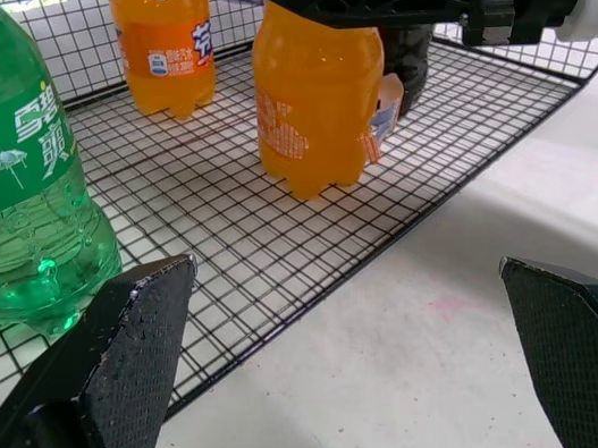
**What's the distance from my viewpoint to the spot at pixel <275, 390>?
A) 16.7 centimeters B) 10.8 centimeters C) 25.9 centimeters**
A)

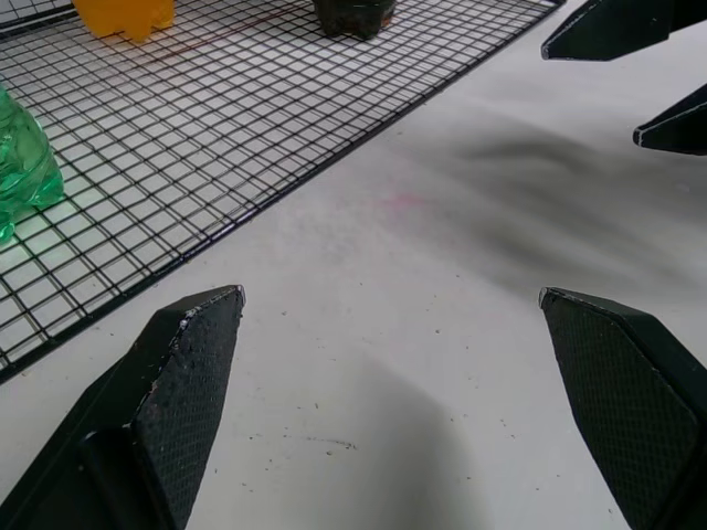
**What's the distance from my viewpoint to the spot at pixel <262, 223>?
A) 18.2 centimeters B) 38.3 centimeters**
A)

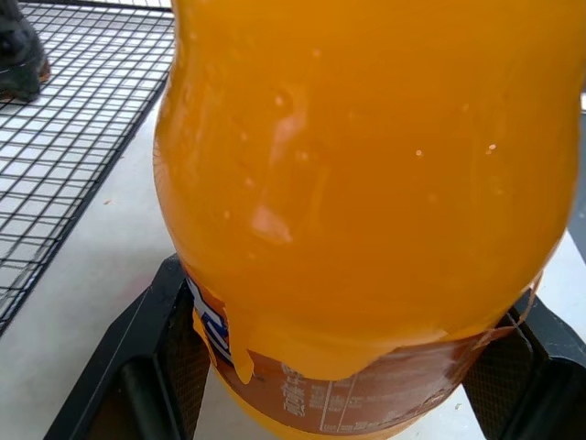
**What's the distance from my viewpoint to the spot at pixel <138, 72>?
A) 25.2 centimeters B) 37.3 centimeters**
A)

